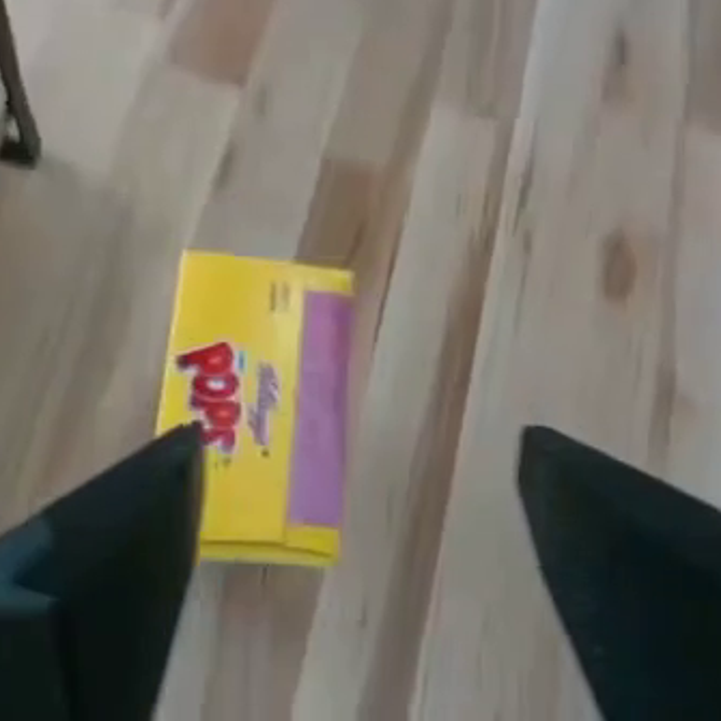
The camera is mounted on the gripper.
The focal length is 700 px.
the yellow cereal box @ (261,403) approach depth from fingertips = 0.047 meters
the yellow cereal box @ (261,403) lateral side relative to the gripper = left
